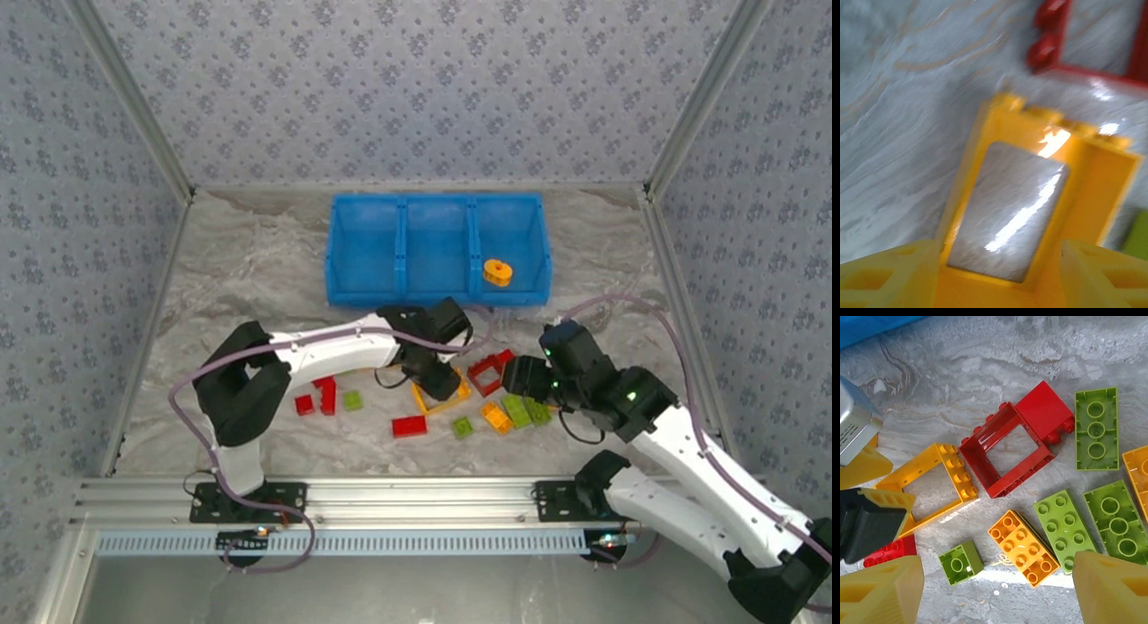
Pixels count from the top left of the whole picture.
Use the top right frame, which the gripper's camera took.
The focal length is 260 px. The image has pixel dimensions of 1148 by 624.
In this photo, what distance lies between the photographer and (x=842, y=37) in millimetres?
110

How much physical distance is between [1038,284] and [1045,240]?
0.076 ft

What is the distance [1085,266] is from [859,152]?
10.6 cm

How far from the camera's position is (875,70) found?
11.4 cm

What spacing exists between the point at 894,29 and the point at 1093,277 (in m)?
0.119

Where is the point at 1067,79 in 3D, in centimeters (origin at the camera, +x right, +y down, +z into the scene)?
(3.2, -3.2, 11.2)

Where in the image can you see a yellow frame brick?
[1097, 189]

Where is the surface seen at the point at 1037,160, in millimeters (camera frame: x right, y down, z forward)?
(22, 3, 130)

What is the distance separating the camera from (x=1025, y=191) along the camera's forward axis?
0.434 ft

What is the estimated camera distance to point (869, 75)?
0.375 ft

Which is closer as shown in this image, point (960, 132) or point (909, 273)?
point (909, 273)

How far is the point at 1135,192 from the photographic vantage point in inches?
5.46

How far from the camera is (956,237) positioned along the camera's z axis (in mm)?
133

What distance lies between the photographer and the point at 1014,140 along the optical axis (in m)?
0.126

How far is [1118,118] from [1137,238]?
0.206 feet

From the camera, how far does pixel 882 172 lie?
123 mm

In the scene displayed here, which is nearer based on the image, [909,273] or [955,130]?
[909,273]
